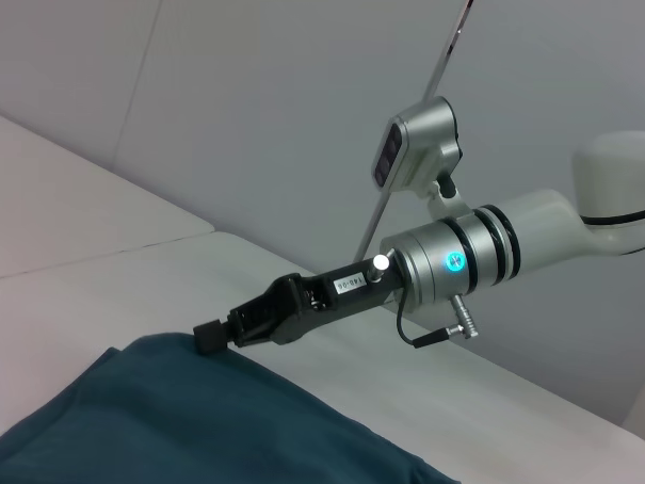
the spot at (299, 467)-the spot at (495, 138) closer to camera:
The spot at (299, 467).
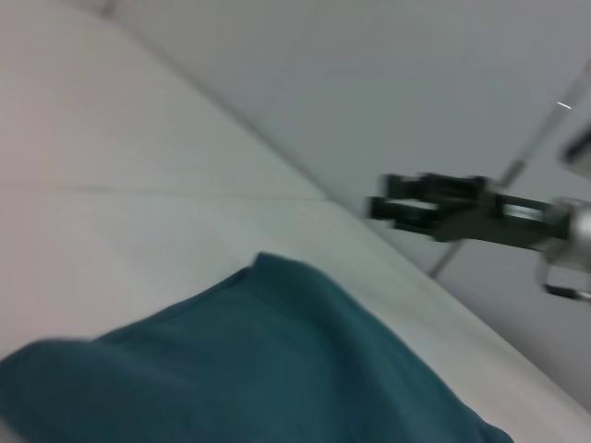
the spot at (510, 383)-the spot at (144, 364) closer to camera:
The spot at (144, 364).
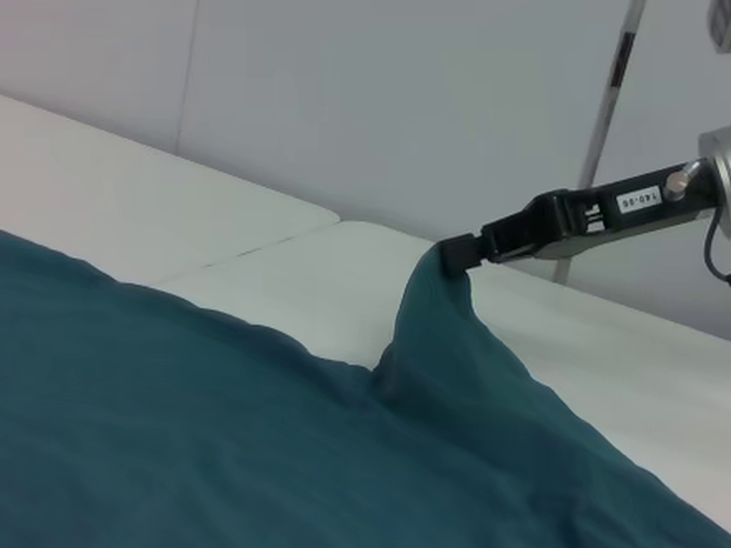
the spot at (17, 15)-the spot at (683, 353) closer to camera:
The spot at (683, 353).
